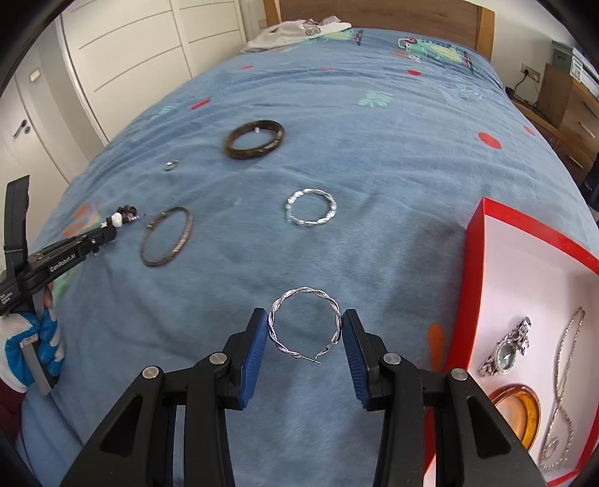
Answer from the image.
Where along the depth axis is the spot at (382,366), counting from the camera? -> About 7.0 centimeters.
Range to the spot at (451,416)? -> About 4.6 centimeters.
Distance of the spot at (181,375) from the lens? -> About 6.6 centimeters.
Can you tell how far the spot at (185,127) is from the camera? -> About 31.5 centimeters.
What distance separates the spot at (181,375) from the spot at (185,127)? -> About 39.6 centimeters.
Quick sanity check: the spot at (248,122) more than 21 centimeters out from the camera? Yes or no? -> Yes.
